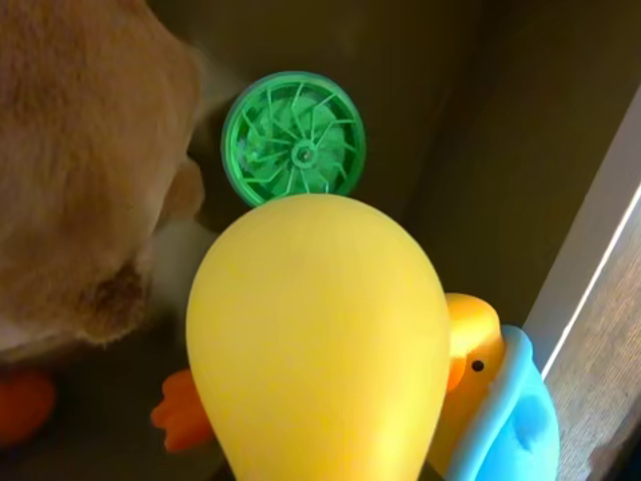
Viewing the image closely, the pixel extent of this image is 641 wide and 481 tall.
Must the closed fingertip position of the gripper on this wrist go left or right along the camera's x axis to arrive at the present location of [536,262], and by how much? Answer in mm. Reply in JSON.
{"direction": "right", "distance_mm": 56}

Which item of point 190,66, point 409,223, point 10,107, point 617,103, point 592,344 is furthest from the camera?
point 592,344

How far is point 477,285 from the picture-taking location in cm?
13.3

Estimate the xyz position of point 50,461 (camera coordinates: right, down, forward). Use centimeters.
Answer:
(-6.8, 5.6, 10.9)

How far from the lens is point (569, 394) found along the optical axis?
257 mm

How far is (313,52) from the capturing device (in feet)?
0.531

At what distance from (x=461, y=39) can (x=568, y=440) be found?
0.820 ft

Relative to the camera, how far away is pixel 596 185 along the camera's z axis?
0.101m

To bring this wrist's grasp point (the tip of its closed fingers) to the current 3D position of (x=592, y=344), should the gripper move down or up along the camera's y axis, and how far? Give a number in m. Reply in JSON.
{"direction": "down", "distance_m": 0.027}

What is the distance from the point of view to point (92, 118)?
87mm

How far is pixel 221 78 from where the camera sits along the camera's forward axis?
15.6 centimetres

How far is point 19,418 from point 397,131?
156 mm

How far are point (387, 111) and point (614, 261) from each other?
0.526 ft

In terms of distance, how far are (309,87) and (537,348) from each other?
10.3cm

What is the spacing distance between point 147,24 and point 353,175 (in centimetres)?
7.8

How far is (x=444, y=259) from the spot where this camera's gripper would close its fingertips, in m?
0.078

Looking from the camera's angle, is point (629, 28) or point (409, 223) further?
point (409, 223)

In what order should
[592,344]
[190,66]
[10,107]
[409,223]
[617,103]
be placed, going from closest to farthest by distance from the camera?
1. [10,107]
2. [617,103]
3. [190,66]
4. [409,223]
5. [592,344]

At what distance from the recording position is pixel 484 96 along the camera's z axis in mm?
160

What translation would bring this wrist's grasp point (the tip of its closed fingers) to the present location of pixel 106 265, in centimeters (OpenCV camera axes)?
(-5.1, -2.8, 0.6)

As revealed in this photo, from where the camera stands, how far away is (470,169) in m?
0.155

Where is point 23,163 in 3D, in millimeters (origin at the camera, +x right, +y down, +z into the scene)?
(-52, -14, 77)

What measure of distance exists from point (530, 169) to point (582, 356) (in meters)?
0.180

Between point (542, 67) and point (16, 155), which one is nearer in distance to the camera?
point (16, 155)

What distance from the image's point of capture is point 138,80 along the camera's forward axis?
0.099 metres

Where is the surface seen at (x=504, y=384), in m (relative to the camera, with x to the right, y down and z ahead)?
(0.037, 0.029, 0.086)
